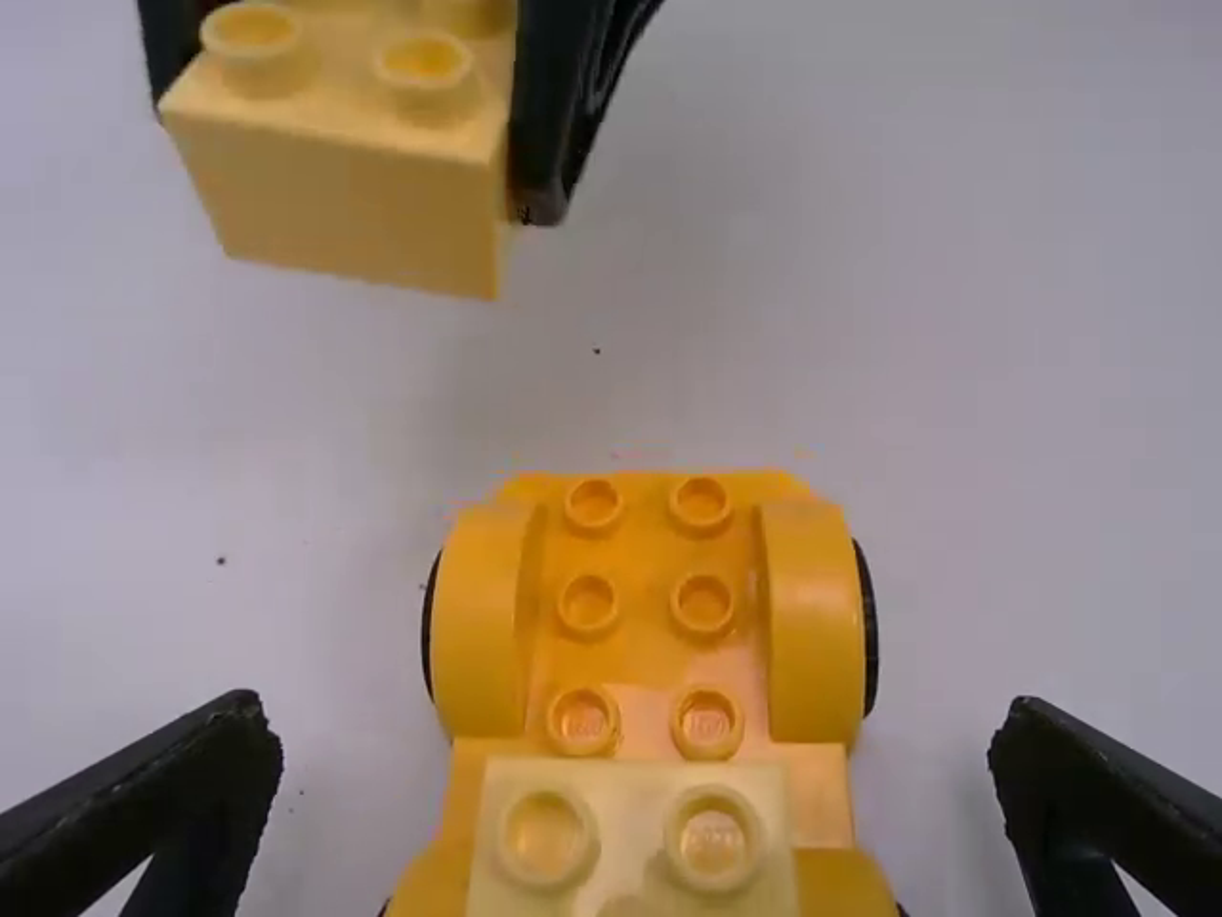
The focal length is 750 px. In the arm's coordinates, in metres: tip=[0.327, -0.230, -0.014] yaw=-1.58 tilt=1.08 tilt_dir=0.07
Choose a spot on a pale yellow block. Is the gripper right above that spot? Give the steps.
Pale yellow block: at (629, 841)
Going straight down, the gripper lands at: (631, 736)
Offset right in the picture ≈ 0.002 m
Offset up in the picture ≈ -0.015 m
Picture right, in the arm's axes = (cos(yaw), sin(yaw)) = (cos(-1.58), sin(-1.58)) = (-0.009, -1.000)
Picture up, in the arm's axes = (-sin(yaw), cos(yaw)) = (1.000, -0.009)
Move = offset right × picture right + offset up × picture up = 0.002 × (-0.009, -1.000) + (-0.015) × (1.000, -0.009) = (-0.015, -0.002) m
New position = tip + move = (0.327, -0.230) + (-0.015, -0.002) = (0.312, -0.232) m
Distance to move = √((-0.015)² + (-0.002)²) = 0.015 m
Lined up (within 0.02 m)? 0.015 < 0.02, so yes
